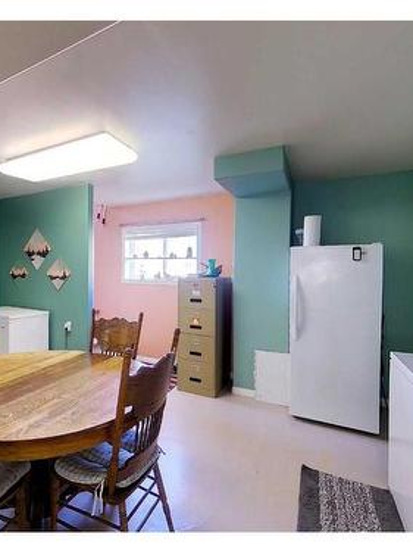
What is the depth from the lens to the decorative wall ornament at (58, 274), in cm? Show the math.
Edges: (65, 265), (51, 282)
Real span across the line of sight ≈ 27.2 cm
Span in the image = √((65 − 51)² + (282 − 265)²) = 22 px
Focal length ≈ 320 px
Depth = focal length × real span / span in the image = 320 × 27.2 / 22 = 395.6 cm
